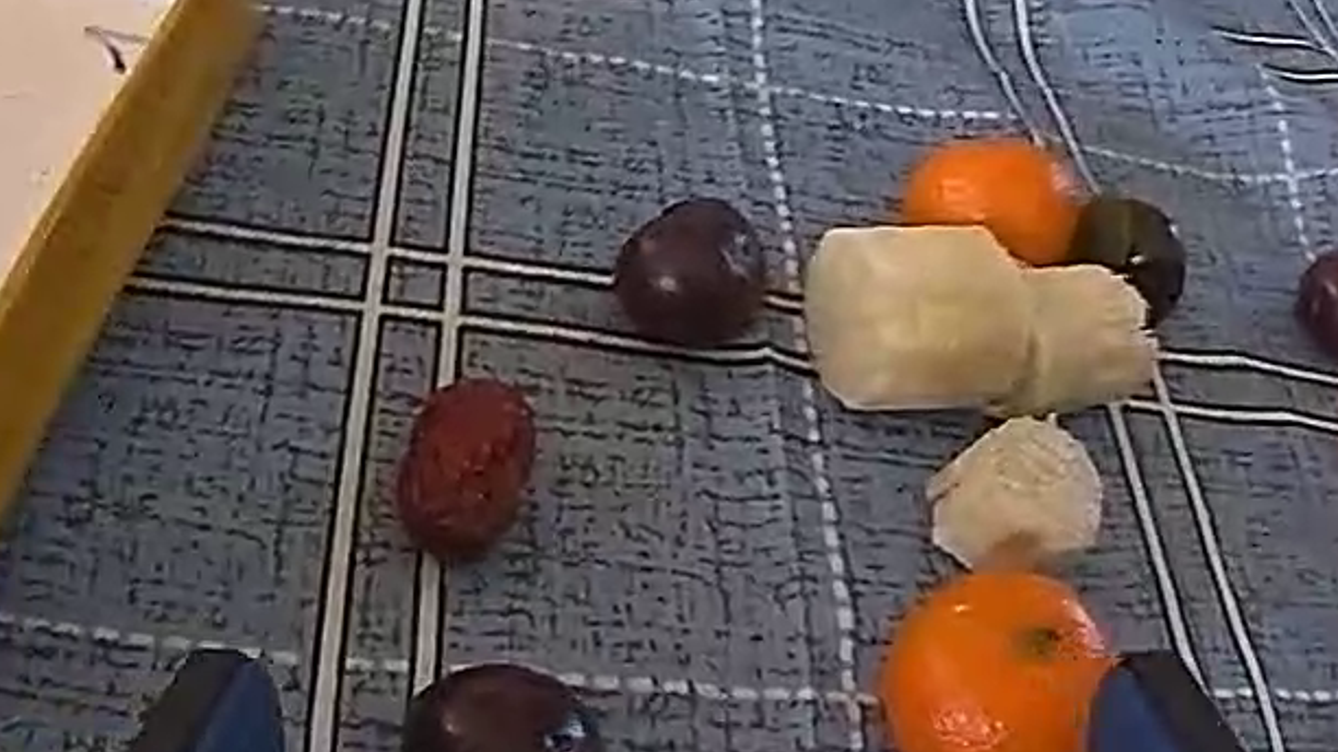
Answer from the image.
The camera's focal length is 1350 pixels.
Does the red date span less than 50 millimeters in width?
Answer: yes
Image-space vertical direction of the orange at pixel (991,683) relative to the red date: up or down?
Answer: down
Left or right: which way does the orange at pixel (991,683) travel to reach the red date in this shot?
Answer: left
